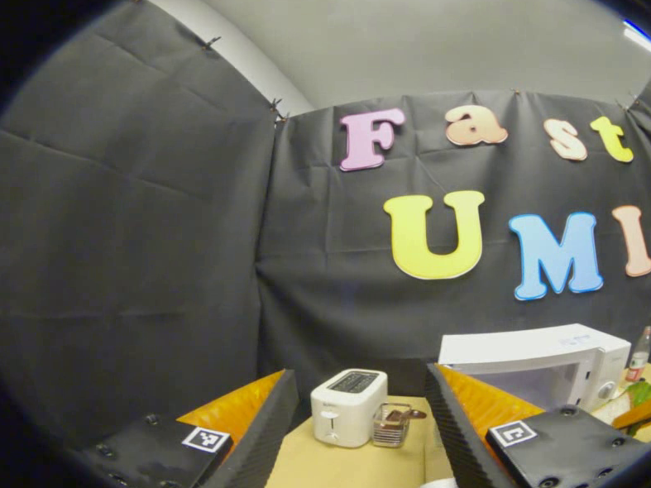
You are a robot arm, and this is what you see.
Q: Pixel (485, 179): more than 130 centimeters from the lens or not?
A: No
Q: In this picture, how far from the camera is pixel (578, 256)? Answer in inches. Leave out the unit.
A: 23.1
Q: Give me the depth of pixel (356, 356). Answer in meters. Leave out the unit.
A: 0.807
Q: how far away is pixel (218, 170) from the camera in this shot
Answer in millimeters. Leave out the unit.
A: 903
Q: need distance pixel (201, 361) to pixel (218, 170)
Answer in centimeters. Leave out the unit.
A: 74.7
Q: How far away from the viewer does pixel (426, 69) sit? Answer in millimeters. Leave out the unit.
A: 1841
